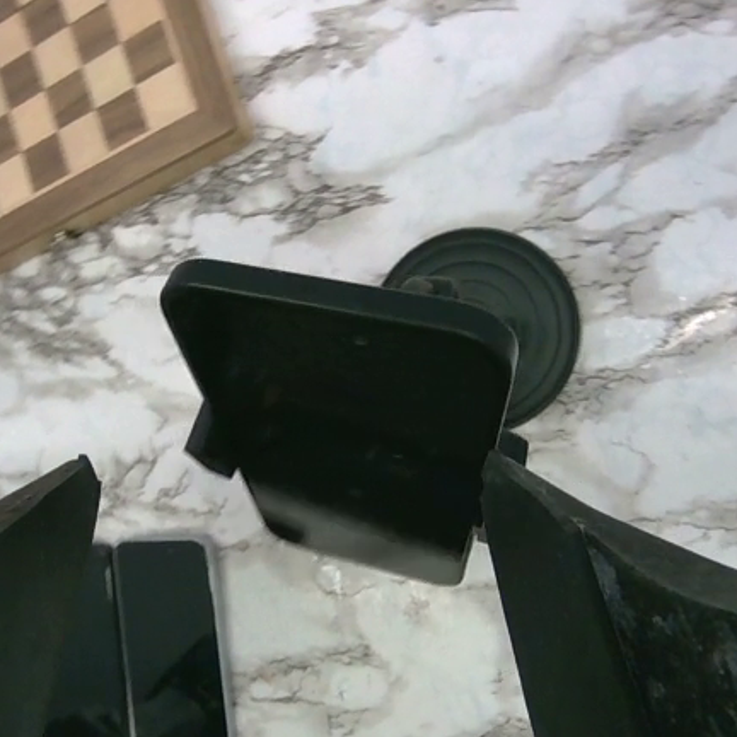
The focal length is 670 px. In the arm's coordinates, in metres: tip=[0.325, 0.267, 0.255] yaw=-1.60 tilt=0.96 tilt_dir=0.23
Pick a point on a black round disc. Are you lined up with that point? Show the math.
Black round disc: pixel (502, 273)
Spot straight below the gripper: (448, 439)
Error right in the image ≈ 0.031 m
Error up in the image ≈ 0.088 m
Image right, in the arm's axes = (cos(yaw), sin(yaw)) = (cos(-1.60), sin(-1.60)) = (-0.029, -1.000)
Image up, in the arm's axes = (-sin(yaw), cos(yaw)) = (1.000, -0.029)
Move = error right * image right + error up * image up = 0.031 * (-0.029, -1.000) + 0.088 * (1.000, -0.029) = (0.087, -0.034) m
Goal = tip + move = (0.325, 0.267) + (0.087, -0.034) = (0.412, 0.233) m
Length of the move = sqrt(0.087^2 + (-0.034)^2) = 0.093 m
Lined up (within 0.02 m)? 0.093 >= 0.02, so no
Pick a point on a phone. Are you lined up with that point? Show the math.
Phone: pixel (168, 594)
Spot straight below the gripper: (448, 439)
Error right in the image ≈ -0.174 m
Error up in the image ≈ -0.098 m
Image right, in the arm's axes = (cos(yaw), sin(yaw)) = (cos(-1.60), sin(-1.60)) = (-0.029, -1.000)
Image up, in the arm's axes = (-sin(yaw), cos(yaw)) = (1.000, -0.029)
Move = error right * image right + error up * image up = -0.174 * (-0.029, -1.000) + (-0.098) * (1.000, -0.029) = (-0.093, 0.177) m
Goal = tip + move = (0.325, 0.267) + (-0.093, 0.177) = (0.232, 0.444) m
Length of the move = sqrt((-0.093)^2 + 0.177^2) = 0.200 m
Lined up (within 0.02 m)? 0.200 >= 0.02, so no
